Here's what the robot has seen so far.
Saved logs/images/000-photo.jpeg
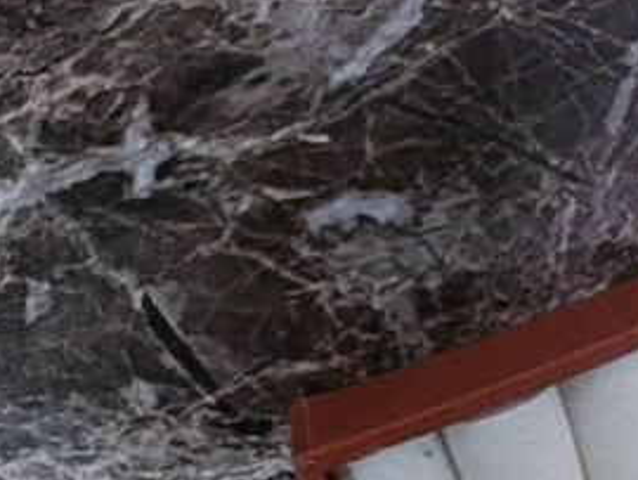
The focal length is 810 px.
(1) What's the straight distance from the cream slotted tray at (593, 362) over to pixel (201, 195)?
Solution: About 6 cm.
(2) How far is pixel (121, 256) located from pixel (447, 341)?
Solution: About 5 cm.
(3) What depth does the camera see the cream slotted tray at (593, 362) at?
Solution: About 9 cm.
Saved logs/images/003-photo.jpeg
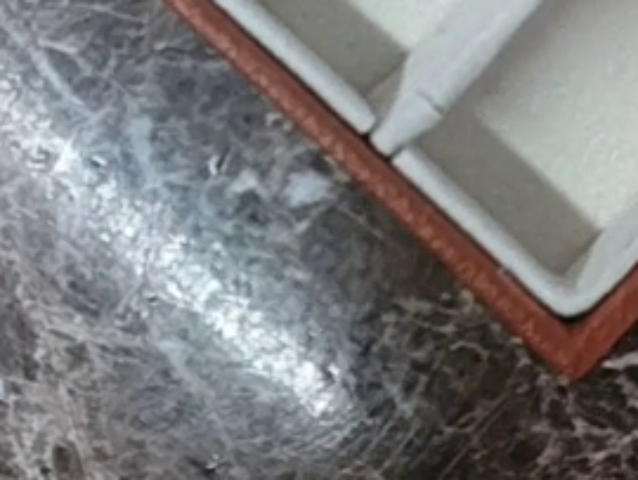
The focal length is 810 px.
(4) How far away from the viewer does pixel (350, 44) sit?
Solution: About 9 cm.
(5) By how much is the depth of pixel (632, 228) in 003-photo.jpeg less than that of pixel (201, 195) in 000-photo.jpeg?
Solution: 4 cm.
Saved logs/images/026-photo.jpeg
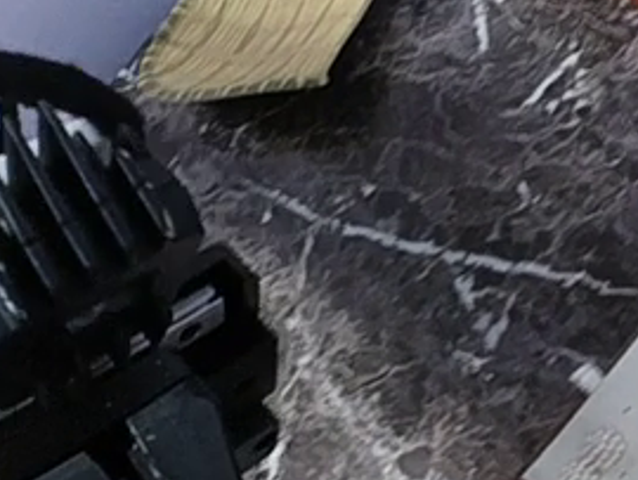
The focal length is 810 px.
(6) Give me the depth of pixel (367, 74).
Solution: About 49 cm.
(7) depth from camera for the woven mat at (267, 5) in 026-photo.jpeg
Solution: About 59 cm.
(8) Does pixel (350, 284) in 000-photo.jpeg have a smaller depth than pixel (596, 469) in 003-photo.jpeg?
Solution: No.
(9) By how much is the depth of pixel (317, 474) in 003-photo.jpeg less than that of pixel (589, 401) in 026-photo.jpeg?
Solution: 18 cm.
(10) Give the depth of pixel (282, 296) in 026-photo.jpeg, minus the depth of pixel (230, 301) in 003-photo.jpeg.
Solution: 34 cm.
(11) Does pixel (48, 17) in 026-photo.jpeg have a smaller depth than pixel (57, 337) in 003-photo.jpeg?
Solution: No.
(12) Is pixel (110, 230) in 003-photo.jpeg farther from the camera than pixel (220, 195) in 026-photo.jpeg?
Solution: No.
